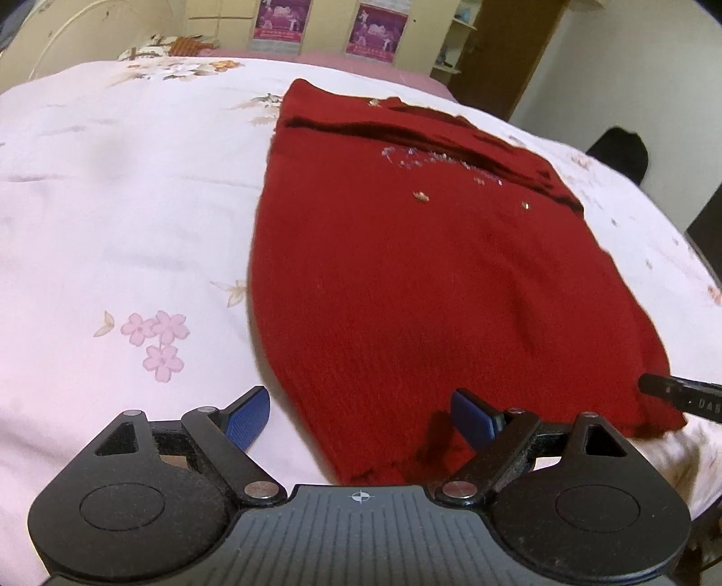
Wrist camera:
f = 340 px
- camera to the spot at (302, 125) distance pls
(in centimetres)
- Its depth is about 28.9 cm.
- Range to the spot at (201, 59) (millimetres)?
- About 418 mm from the camera.
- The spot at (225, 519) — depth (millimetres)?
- The spot at (225, 519) sits about 52 mm away.
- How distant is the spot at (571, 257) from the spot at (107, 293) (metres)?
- Somewhere around 0.367 m.
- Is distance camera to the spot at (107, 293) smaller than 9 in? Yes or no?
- Yes.
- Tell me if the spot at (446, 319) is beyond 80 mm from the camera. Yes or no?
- Yes.
